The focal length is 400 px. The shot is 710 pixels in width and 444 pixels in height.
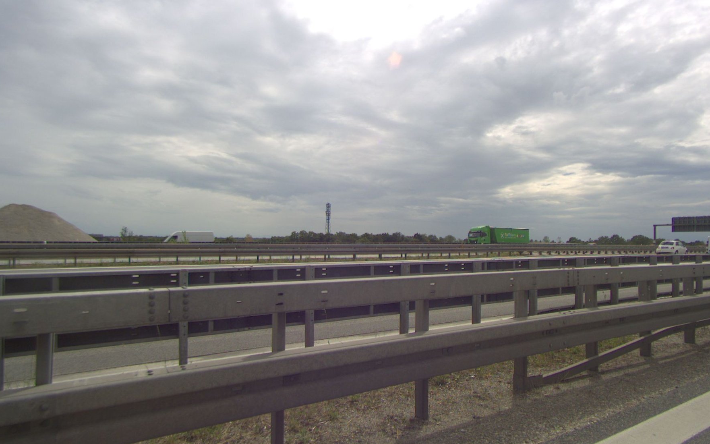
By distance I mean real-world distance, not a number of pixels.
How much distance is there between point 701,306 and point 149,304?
30.2ft

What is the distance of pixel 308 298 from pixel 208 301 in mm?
2139

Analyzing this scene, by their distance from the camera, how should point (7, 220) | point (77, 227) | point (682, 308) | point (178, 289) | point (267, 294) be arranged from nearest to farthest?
point (178, 289) < point (682, 308) < point (267, 294) < point (7, 220) < point (77, 227)

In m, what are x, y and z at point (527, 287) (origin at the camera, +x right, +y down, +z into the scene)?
(1.73, 0.63, 3.99)

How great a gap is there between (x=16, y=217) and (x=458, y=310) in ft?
262

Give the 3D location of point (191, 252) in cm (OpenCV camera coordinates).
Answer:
(-793, 140, 1908)

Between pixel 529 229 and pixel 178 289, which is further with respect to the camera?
pixel 529 229

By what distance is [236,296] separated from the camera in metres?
9.03

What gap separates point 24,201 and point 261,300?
80294 mm

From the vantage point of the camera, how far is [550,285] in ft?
13.6

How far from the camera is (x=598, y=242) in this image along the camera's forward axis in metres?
39.2

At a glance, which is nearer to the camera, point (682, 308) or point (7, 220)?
point (682, 308)

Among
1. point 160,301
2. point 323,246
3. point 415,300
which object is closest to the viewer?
point 415,300

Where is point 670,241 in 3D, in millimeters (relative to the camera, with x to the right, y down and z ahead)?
(30937, 1876, 39246)

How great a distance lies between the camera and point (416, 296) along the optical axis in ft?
10.4

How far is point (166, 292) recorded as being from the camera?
3.62 m

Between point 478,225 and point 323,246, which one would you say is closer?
point 323,246

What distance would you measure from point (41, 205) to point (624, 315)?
86.2m

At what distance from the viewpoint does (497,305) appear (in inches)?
337

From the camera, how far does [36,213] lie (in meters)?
66.1

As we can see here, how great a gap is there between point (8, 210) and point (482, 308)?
82.3m

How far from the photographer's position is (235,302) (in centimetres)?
821

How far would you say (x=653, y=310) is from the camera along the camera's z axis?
17.0 feet
